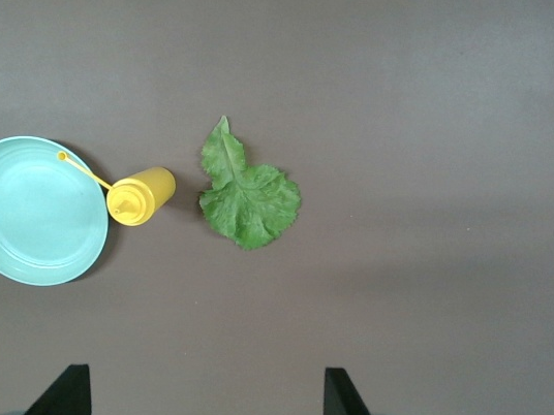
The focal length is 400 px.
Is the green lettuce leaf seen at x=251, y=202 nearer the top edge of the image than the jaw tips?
yes

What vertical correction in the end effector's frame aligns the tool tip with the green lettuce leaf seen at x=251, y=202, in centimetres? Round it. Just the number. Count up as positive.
5

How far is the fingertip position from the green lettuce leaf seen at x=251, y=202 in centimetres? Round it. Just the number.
37

